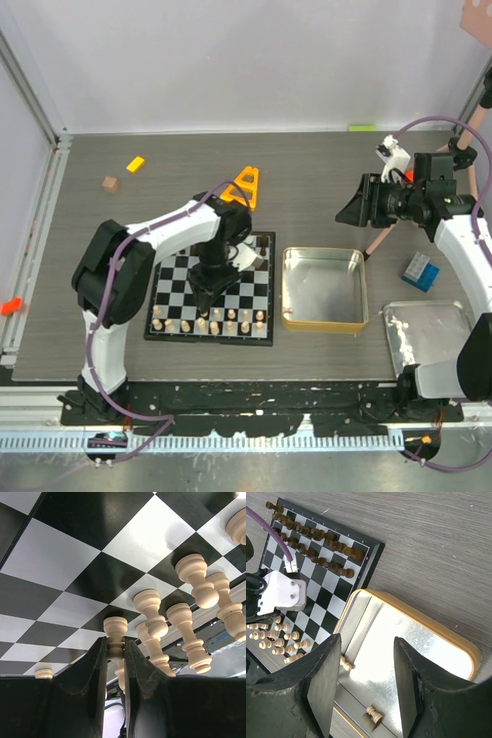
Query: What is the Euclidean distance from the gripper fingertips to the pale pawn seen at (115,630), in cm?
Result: 0.8 centimetres.
